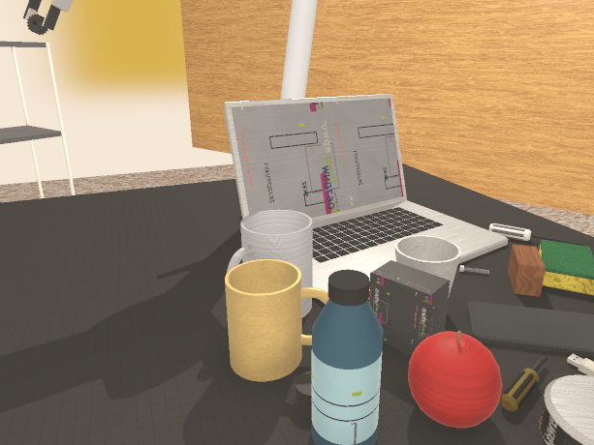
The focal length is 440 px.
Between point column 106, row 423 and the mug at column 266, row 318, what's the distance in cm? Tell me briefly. Around 15.4cm, point to point.
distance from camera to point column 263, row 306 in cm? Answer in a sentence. The depth is 39.5cm.
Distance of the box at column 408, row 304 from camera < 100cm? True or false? true
